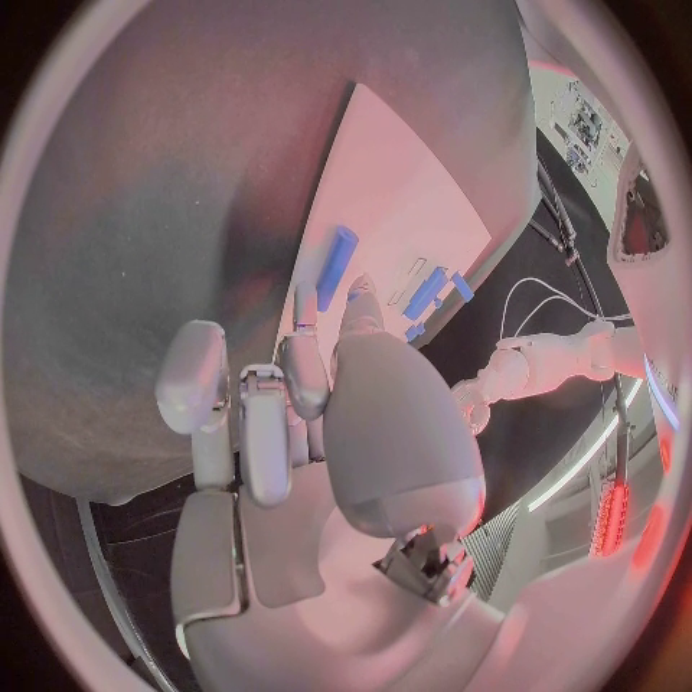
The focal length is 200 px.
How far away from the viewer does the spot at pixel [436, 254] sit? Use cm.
20.2
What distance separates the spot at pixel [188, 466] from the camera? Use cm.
26.8
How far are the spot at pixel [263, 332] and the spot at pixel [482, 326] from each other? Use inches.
32.5
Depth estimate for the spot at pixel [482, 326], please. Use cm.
66.2
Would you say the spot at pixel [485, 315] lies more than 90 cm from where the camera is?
No
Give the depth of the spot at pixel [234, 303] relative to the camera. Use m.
0.110
